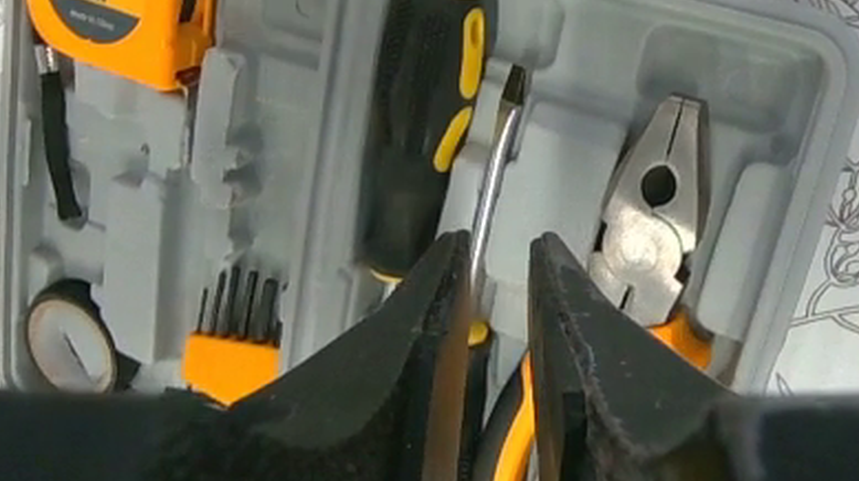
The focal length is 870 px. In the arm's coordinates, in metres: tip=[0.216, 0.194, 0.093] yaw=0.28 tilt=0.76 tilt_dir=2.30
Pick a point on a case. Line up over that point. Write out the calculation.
Case: at (610, 38)
Going straight down, the gripper lands at: (612, 170)
Offset right in the picture ≈ -0.002 m
Offset up in the picture ≈ 0.032 m
Picture right, in the arm's axes = (cos(yaw), sin(yaw)) = (cos(0.28), sin(0.28)) = (0.961, 0.276)
Picture up, in the arm's axes = (-sin(yaw), cos(yaw)) = (-0.276, 0.961)
Move = offset right × picture right + offset up × picture up = -0.002 × (0.961, 0.276) + 0.032 × (-0.276, 0.961) = (-0.011, 0.030) m
Target = tip + move = (0.216, 0.194) + (-0.011, 0.030) = (0.205, 0.224) m
Distance to move = √((-0.011)² + 0.030²) = 0.032 m
Lined up before moving (within 0.02 m)? 0.032 ≥ 0.02, so no
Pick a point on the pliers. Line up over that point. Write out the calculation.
Pliers: at (659, 190)
Going straight down, the gripper lands at: (612, 170)
Offset right in the picture ≈ 0.012 m
Offset up in the picture ≈ -0.005 m
Picture right, in the arm's axes = (cos(yaw), sin(yaw)) = (cos(0.28), sin(0.28)) = (0.961, 0.276)
Picture up, in the arm's axes = (-sin(yaw), cos(yaw)) = (-0.276, 0.961)
Move = offset right × picture right + offset up × picture up = 0.012 × (0.961, 0.276) + (-0.005) × (-0.276, 0.961) = (0.013, -0.001) m
Target = tip + move = (0.216, 0.194) + (0.013, -0.001) = (0.229, 0.193) m
Distance to move = √(0.013² + (-0.001)²) = 0.013 m
Lined up before moving (within 0.02 m)? 0.013 < 0.02, so yes
